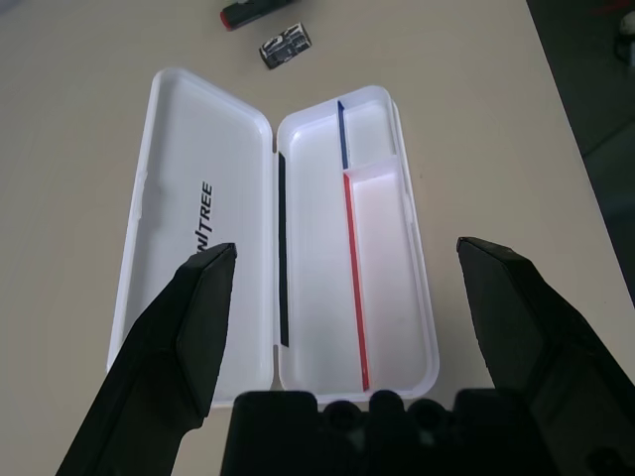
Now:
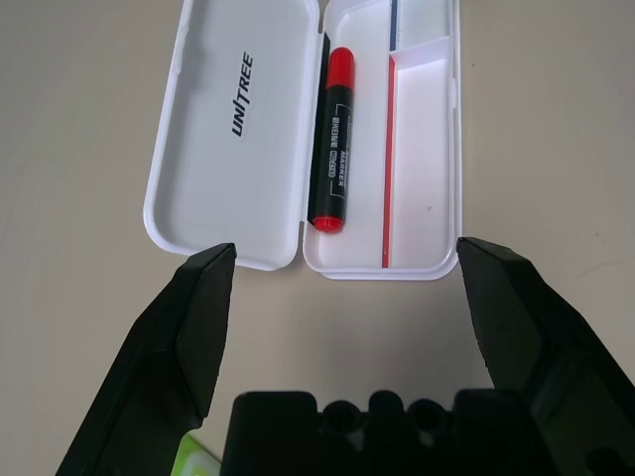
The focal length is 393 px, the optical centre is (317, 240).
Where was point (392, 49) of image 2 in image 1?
[345, 166]
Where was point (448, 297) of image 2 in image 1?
hidden
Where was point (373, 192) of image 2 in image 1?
[344, 308]
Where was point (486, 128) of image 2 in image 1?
[444, 236]
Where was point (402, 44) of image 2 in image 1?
[354, 161]
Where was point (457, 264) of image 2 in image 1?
[439, 375]
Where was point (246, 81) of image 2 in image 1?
[207, 210]
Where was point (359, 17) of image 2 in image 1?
[310, 137]
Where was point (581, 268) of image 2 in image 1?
hidden
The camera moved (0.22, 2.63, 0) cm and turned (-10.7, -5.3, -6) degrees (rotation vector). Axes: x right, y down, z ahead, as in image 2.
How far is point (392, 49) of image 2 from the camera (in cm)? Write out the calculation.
Match in image 1: (345, 166)
Lens distortion: small
Without the rotation = (345, 166) rotated by (10.7, 5.3, 6) degrees = (397, 91)
Parallax in y = 91 - 49 = 42 px
Pixels from centre = 91 - 240 = -149 px
Depth = (focal length * move down - pixels from centre * move ahead) / parallax = (393 * 2.63 - (-149) * 0) / 42 = (1033.59 - 0) / 42 = 1033.59 / 42 = 24.6 cm
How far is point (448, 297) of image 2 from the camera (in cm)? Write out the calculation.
Match in image 1: hidden, so can't triangulate
Depth: about 19.2 cm
